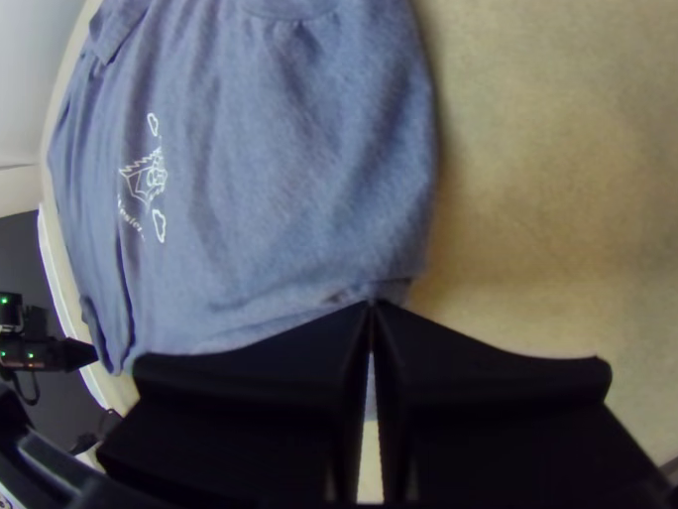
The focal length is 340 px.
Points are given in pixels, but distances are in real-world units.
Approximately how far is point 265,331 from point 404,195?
0.307 feet

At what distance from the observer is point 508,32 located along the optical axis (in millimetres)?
79

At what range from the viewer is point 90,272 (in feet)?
1.147

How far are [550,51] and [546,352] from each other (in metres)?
0.101

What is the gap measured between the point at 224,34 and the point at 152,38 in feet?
0.262

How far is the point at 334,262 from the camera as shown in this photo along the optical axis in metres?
0.121

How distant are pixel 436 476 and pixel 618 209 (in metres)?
0.093

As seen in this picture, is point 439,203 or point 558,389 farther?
point 439,203

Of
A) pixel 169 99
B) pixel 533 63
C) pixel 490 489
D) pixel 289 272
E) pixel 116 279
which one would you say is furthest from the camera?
pixel 116 279

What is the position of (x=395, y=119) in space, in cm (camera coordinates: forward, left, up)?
(9.9, -1.7, 4.2)

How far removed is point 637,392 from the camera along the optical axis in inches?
3.24

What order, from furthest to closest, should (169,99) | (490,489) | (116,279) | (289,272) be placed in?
(116,279) → (169,99) → (289,272) → (490,489)

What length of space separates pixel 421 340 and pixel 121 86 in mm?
258

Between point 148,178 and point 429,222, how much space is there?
17.9cm

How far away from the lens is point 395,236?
107 mm

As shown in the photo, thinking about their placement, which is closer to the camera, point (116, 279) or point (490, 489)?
point (490, 489)

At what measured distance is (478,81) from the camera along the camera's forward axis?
3.53 inches

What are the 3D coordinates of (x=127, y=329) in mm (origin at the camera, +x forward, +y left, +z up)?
(288, 212, -80)

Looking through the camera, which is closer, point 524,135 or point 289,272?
point 524,135

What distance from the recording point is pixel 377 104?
0.098 meters

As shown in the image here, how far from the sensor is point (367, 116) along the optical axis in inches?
3.96

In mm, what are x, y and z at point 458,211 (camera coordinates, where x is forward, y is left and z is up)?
(105, -39, 13)

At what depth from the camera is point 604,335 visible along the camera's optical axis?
87 millimetres
